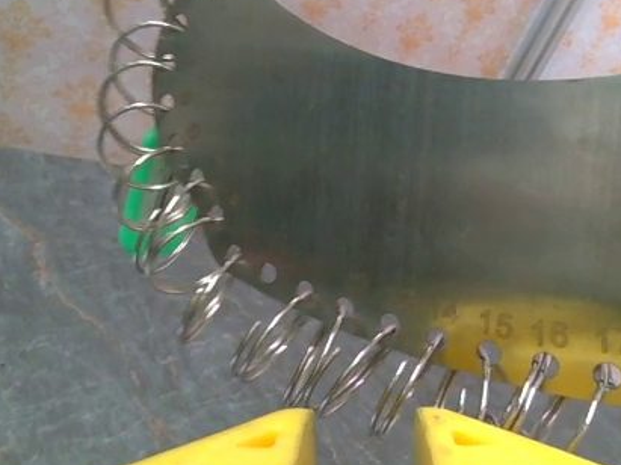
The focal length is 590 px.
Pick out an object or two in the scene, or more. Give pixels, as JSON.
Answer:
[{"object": "keyring", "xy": [487, 352]}, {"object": "green key", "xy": [145, 197]}]

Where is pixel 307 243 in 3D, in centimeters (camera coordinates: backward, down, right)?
(-12.1, 0.2, 0.0)

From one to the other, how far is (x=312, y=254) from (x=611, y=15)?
770 mm

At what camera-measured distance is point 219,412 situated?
42.6 cm

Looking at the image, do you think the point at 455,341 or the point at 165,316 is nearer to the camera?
the point at 455,341

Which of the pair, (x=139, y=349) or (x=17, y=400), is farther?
(x=139, y=349)

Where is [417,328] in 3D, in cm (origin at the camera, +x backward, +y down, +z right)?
(-11.2, 1.8, 2.1)

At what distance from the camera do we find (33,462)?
35.2 centimetres

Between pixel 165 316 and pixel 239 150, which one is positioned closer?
pixel 239 150

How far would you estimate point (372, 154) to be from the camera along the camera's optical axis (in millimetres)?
111

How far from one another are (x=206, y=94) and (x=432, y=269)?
0.062 meters

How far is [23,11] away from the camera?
585 millimetres

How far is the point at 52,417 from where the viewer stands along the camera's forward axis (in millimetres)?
379

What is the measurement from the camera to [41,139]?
670 millimetres

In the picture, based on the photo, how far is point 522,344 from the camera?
0.343 ft

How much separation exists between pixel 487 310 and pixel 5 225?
487mm

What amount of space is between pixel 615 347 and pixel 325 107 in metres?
0.068

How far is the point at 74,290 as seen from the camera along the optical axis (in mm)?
473
